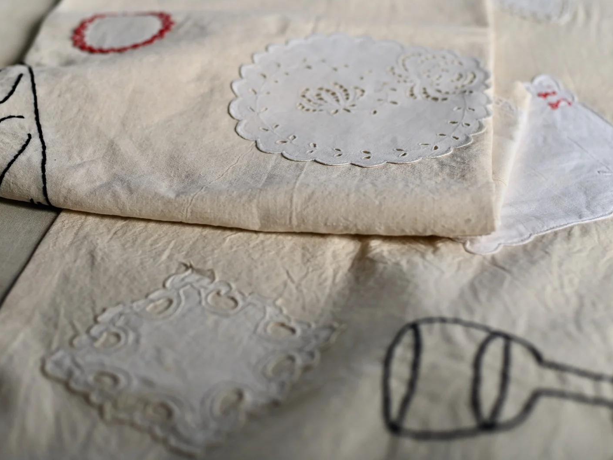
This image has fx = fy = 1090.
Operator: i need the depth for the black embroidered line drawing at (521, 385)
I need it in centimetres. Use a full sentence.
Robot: The camera is separated from the black embroidered line drawing at (521, 385) by 49.1 cm.
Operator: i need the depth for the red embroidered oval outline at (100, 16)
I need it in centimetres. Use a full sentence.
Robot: The camera is separated from the red embroidered oval outline at (100, 16) by 75.3 cm.
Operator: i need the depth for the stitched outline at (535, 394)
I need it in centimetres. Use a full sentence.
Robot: The camera is separated from the stitched outline at (535, 394) by 48.8 cm.
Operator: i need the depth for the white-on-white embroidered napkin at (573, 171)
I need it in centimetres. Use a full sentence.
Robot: The camera is separated from the white-on-white embroidered napkin at (573, 171) by 62.9 cm.
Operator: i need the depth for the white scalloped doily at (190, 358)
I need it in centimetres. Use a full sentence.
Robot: The camera is separated from the white scalloped doily at (190, 358) by 52.3 cm.
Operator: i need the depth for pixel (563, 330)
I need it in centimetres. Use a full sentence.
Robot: The camera is separated from pixel (563, 330) by 51.5 cm.
